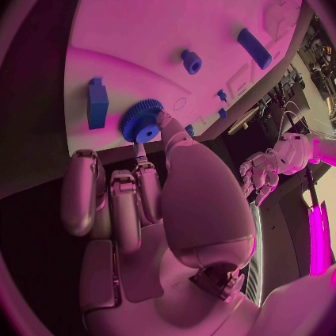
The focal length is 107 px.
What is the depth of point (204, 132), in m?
0.406
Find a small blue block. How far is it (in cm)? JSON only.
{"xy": [97, 102], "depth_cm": 5.5}
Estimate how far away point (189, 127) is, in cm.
24.7
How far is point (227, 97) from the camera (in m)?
0.231
